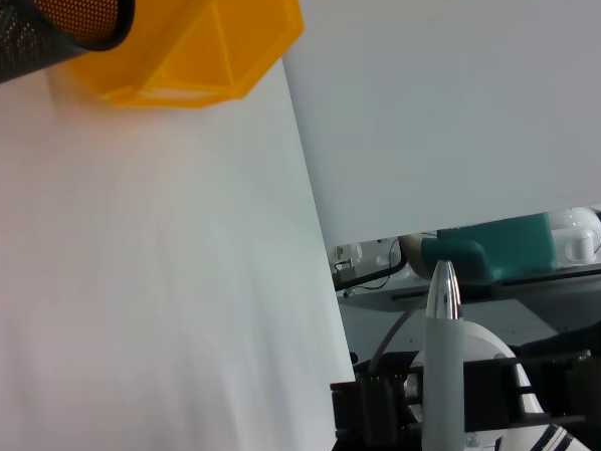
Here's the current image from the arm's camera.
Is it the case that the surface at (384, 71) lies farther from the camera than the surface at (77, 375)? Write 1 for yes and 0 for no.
1
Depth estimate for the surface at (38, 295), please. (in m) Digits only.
0.327
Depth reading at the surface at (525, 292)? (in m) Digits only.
1.961
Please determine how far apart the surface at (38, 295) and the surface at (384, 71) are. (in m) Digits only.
0.517
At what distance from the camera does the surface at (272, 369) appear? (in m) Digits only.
0.577
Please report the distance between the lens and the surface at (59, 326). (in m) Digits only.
0.337
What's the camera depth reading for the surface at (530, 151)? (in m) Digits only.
0.702
